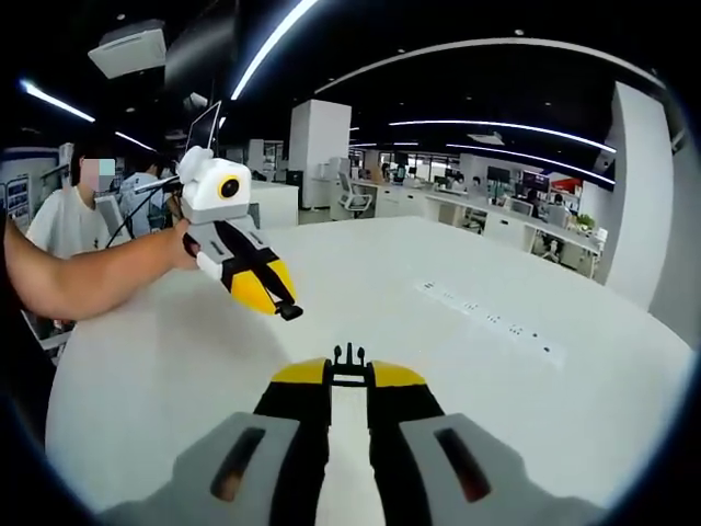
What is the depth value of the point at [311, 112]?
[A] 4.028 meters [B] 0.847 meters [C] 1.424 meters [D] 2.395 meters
[A]
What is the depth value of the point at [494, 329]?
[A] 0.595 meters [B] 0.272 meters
[B]
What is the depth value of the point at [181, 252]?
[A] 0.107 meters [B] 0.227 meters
[B]
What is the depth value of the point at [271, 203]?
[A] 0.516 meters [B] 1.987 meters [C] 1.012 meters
[B]
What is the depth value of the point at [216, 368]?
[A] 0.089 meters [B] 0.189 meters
[B]
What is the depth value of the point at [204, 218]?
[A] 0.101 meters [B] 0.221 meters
[B]
